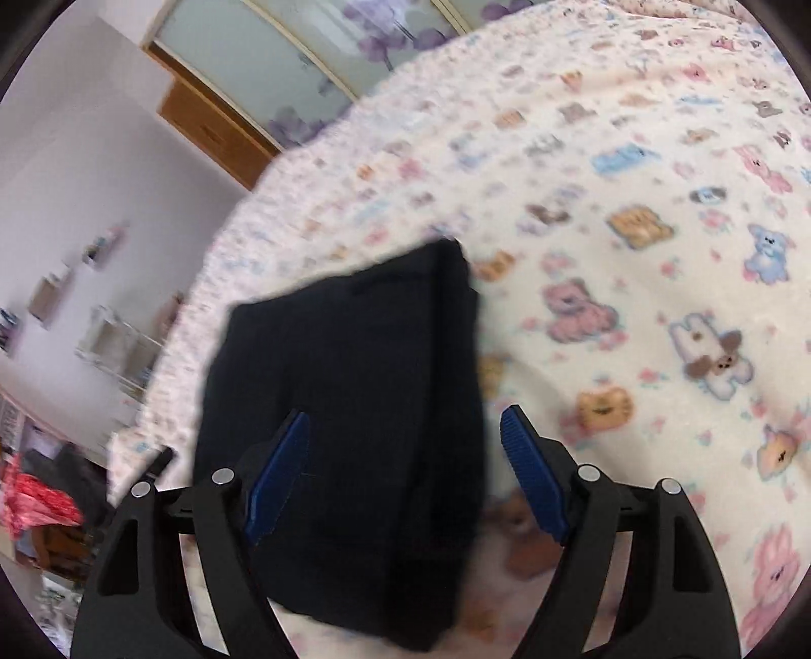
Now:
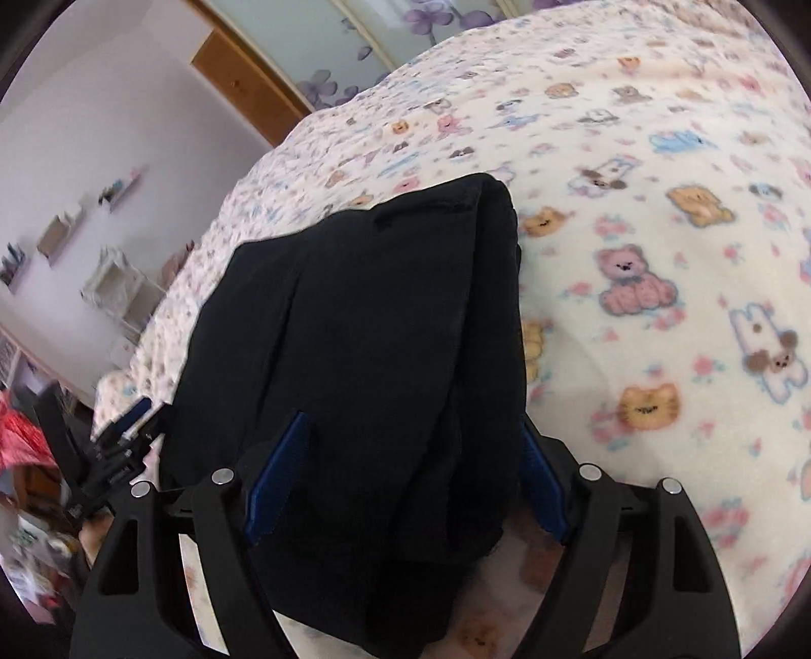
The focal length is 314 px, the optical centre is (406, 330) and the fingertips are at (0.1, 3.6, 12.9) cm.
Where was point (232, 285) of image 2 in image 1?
[233, 347]
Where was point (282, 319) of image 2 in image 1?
[280, 375]
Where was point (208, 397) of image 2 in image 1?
[219, 450]
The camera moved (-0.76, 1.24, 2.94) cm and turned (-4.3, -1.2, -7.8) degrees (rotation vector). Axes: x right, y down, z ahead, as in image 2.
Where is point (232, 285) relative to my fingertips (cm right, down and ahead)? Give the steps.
Match in image 1: (233, 347)
Lens distortion: too large to triangulate
Depth ≈ 23.8 cm
Right of the camera ≈ -14.9 cm
Down from the camera ≈ -3.8 cm
Offset = (right, down, depth) − fingertips = (-14.9, -3.8, 23.8) − (0.1, 3.6, 12.9) = (-15.0, -7.4, 10.9) cm
Would the fingertips close on that exact spot? no
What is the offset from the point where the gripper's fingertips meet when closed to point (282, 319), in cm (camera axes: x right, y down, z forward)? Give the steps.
Match in image 1: (280, 375)
Lens distortion: too large to triangulate
Depth ≈ 16.8 cm
Right of the camera ≈ -7.0 cm
Down from the camera ≈ -0.6 cm
Offset = (right, down, depth) − fingertips = (-7.0, -0.6, 16.8) − (0.1, 3.6, 12.9) = (-7.1, -4.2, 3.9) cm
Would the fingertips close on that exact spot? no
